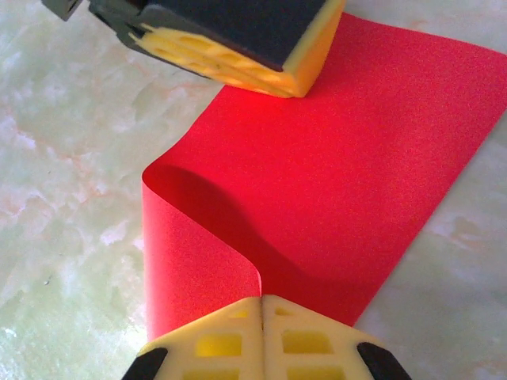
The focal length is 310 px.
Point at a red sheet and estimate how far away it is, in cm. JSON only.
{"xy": [312, 190], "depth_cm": 11.3}
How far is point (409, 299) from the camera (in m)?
0.097
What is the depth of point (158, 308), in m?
0.115
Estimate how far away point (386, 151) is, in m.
0.109
